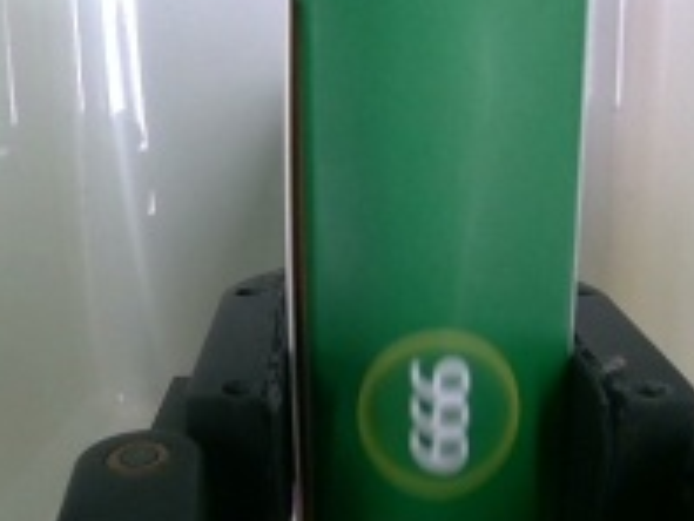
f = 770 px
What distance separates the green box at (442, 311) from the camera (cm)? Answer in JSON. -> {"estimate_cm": 7.6}
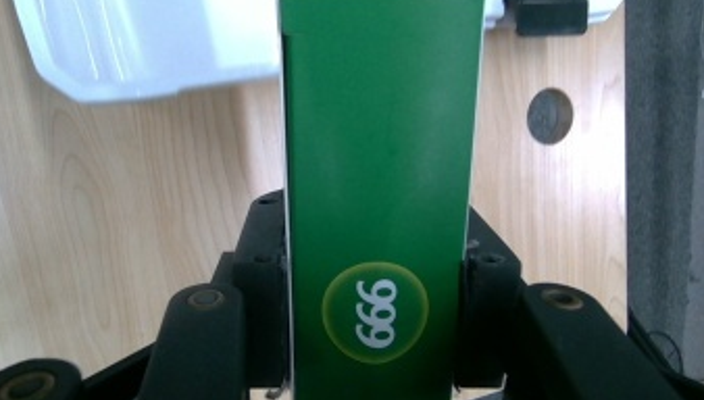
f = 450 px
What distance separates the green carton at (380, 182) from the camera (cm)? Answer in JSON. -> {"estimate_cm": 7.3}
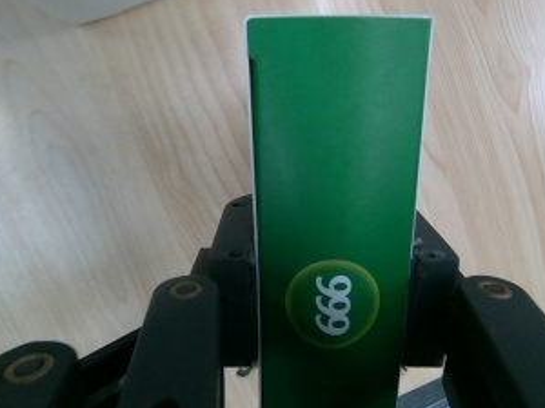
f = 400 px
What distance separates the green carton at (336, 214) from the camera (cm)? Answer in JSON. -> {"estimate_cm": 7.0}
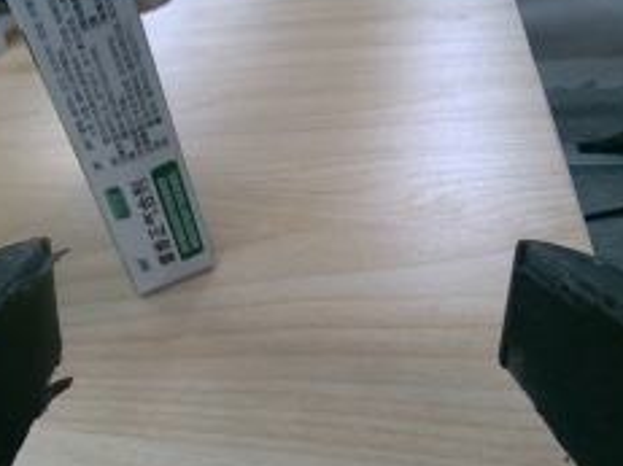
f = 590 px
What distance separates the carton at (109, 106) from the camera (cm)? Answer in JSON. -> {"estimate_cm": 14.7}
